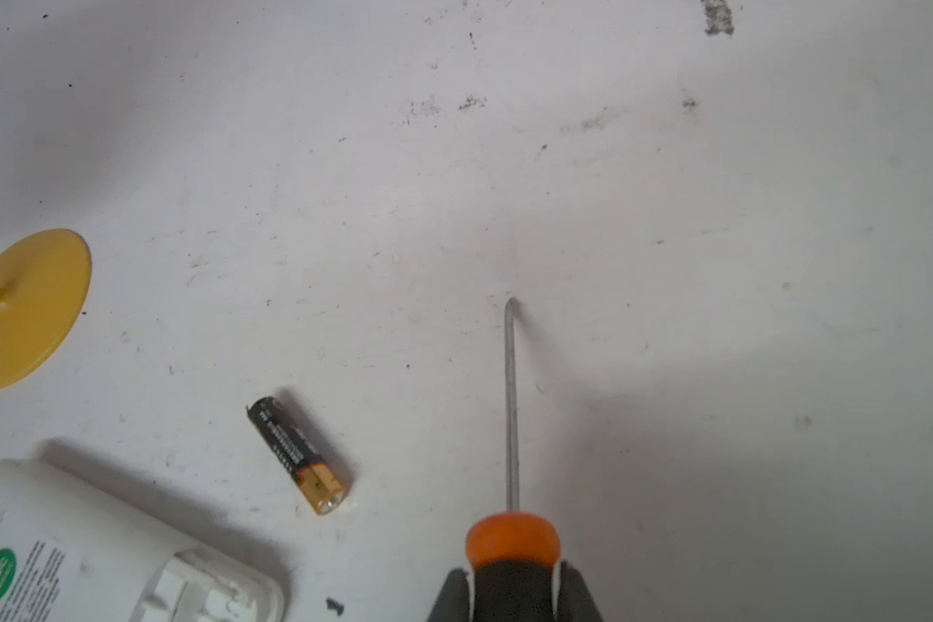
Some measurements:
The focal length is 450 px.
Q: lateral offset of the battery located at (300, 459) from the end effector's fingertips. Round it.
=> left: 0.06 m
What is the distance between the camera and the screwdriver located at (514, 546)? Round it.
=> 0.09 m
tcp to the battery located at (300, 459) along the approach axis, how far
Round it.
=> 0.05 m
